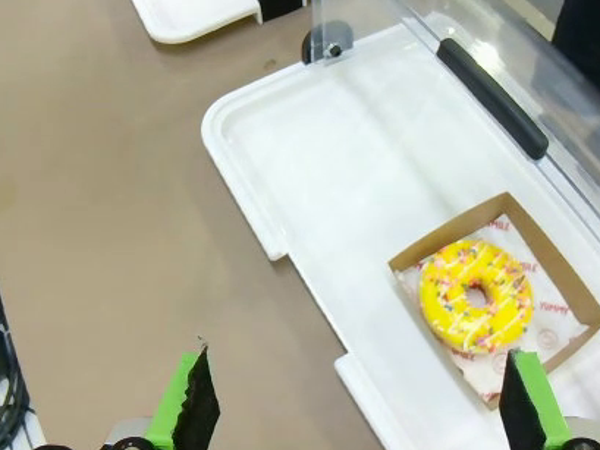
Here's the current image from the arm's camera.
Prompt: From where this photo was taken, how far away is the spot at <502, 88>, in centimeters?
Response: I'd estimate 27.9 cm.

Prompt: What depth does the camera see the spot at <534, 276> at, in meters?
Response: Looks like 0.422 m.

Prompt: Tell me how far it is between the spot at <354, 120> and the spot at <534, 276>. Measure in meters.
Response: Around 0.227 m, point to point.

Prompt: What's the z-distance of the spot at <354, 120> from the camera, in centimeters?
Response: Around 51.3 cm.

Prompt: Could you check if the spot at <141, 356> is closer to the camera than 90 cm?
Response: Yes.

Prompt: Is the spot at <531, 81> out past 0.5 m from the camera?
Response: No.

